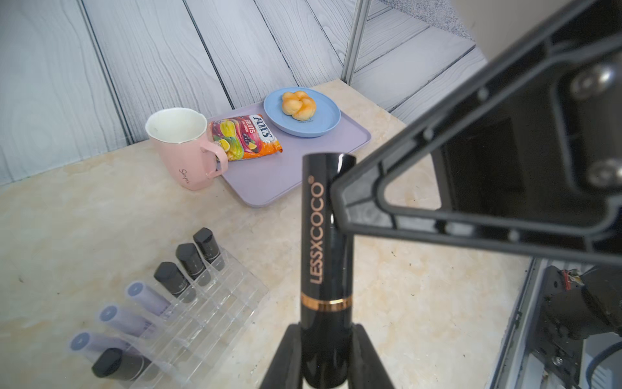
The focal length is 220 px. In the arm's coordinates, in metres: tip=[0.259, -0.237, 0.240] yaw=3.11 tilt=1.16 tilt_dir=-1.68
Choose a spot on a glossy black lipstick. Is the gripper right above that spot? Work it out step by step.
Glossy black lipstick: at (325, 252)
Spot straight below the gripper: (318, 329)
Gap right in the picture ≈ -0.003 m
Gap up in the picture ≈ 0.014 m
Picture right, in the arm's axes = (cos(yaw), sin(yaw)) = (cos(3.11), sin(3.11)) = (-1.000, 0.032)
Picture up, in the arm's axes = (-sin(yaw), cos(yaw)) = (-0.032, -1.000)
Move = gap right × picture right + gap up × picture up = -0.003 × (-1.000, 0.032) + 0.014 × (-0.032, -1.000) = (0.003, -0.014) m
Goal = tip + move = (0.259, -0.237) + (0.003, -0.014) = (0.262, -0.251) m
Distance to move = √(0.003² + (-0.014)²) = 0.014 m
Lined up (within 0.02 m)? 0.014 < 0.02, so yes
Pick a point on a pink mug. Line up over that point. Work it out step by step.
Pink mug: at (181, 152)
Spot straight below the gripper: (318, 329)
Gap right in the picture ≈ -0.182 m
Gap up in the picture ≈ 0.237 m
Picture right, in the arm's axes = (cos(yaw), sin(yaw)) = (cos(3.11), sin(3.11)) = (-1.000, 0.032)
Picture up, in the arm's axes = (-sin(yaw), cos(yaw)) = (-0.032, -1.000)
Move = gap right × picture right + gap up × picture up = -0.182 × (-1.000, 0.032) + 0.237 × (-0.032, -1.000) = (0.174, -0.243) m
Goal = tip + move = (0.259, -0.237) + (0.174, -0.243) = (0.433, -0.480) m
Distance to move = √(0.174² + (-0.243)²) = 0.299 m
Already lined up (within 0.02 m)? 0.299 ≥ 0.02, so no
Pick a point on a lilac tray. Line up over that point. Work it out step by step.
Lilac tray: at (285, 169)
Spot straight below the gripper: (318, 329)
Gap right in the picture ≈ -0.031 m
Gap up in the picture ≈ 0.320 m
Picture right, in the arm's axes = (cos(yaw), sin(yaw)) = (cos(3.11), sin(3.11)) = (-1.000, 0.032)
Picture up, in the arm's axes = (-sin(yaw), cos(yaw)) = (-0.032, -1.000)
Move = gap right × picture right + gap up × picture up = -0.031 × (-1.000, 0.032) + 0.320 × (-0.032, -1.000) = (0.021, -0.321) m
Goal = tip + move = (0.259, -0.237) + (0.021, -0.321) = (0.280, -0.558) m
Distance to move = √(0.021² + (-0.321)²) = 0.322 m
Already lined up (within 0.02 m)? 0.322 ≥ 0.02, so no
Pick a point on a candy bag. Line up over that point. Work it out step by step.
Candy bag: at (245, 136)
Spot straight below the gripper: (318, 329)
Gap right in the picture ≈ -0.118 m
Gap up in the picture ≈ 0.357 m
Picture right, in the arm's axes = (cos(yaw), sin(yaw)) = (cos(3.11), sin(3.11)) = (-1.000, 0.032)
Picture up, in the arm's axes = (-sin(yaw), cos(yaw)) = (-0.032, -1.000)
Move = gap right × picture right + gap up × picture up = -0.118 × (-1.000, 0.032) + 0.357 × (-0.032, -1.000) = (0.107, -0.361) m
Goal = tip + move = (0.259, -0.237) + (0.107, -0.361) = (0.366, -0.598) m
Distance to move = √(0.107² + (-0.361)²) = 0.377 m
Already lined up (within 0.02 m)? 0.377 ≥ 0.02, so no
